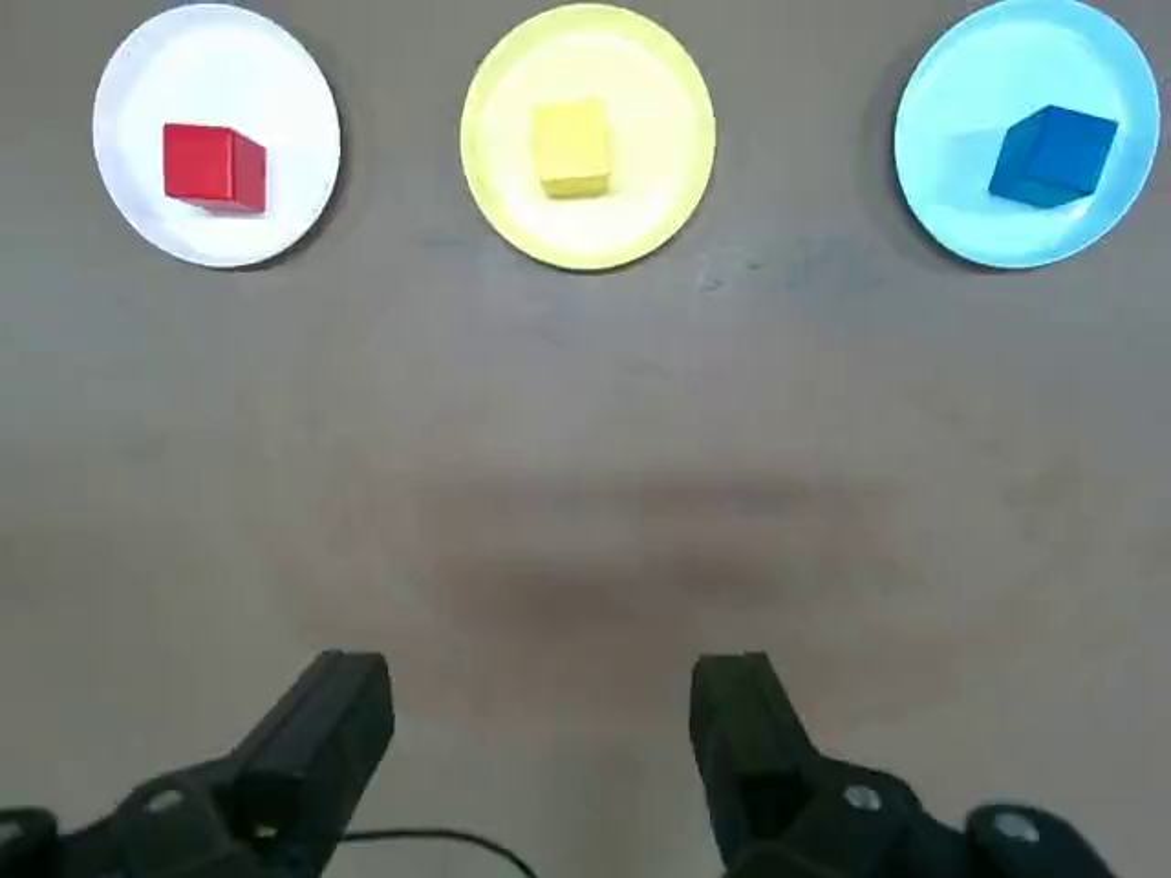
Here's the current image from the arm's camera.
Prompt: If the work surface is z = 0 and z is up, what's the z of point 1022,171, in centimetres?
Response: ~4.2 centimetres

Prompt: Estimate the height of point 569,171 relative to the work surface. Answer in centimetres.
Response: ~5.2 centimetres

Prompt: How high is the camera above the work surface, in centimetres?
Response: ~55.4 centimetres

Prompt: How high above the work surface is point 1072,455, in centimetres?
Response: ~0.0 centimetres

